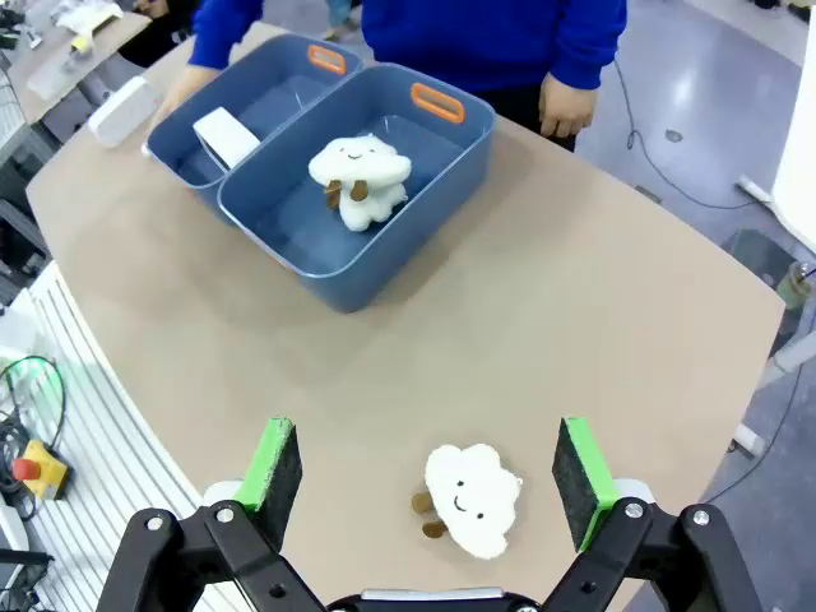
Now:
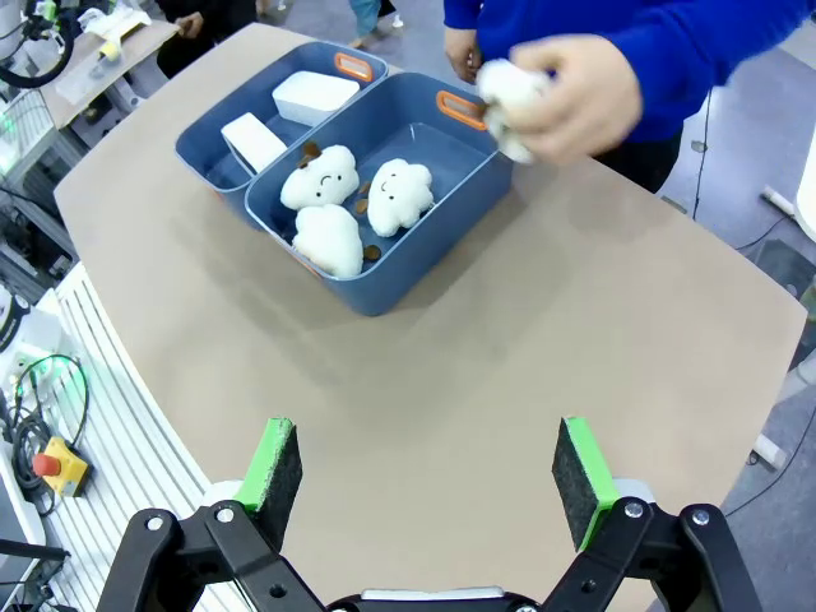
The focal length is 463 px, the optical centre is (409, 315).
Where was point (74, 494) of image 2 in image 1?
[55, 497]
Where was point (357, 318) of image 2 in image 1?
[334, 314]
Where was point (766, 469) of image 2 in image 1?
[745, 456]
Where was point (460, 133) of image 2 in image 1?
[435, 125]
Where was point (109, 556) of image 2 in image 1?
[94, 558]
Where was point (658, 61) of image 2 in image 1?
moved
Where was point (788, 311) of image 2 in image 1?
[765, 302]
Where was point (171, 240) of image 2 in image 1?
[144, 237]
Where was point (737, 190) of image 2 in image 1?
[711, 180]
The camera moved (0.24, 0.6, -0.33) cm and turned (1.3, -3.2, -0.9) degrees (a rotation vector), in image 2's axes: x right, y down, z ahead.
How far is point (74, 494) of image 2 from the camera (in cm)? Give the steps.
Match in image 1: (55, 497)
Lens distortion: too large to triangulate
Depth ≈ 60.4 cm
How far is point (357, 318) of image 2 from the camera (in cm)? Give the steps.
Match in image 1: (334, 314)
Lens distortion: small
Corrected for the turn = (334, 314) rotated by (-1.3, 3.2, 0.9) degrees = (360, 324)
Shift in y = 324 - 318 = 6 px, too small to triangulate
Depth ≈ 50.0 cm
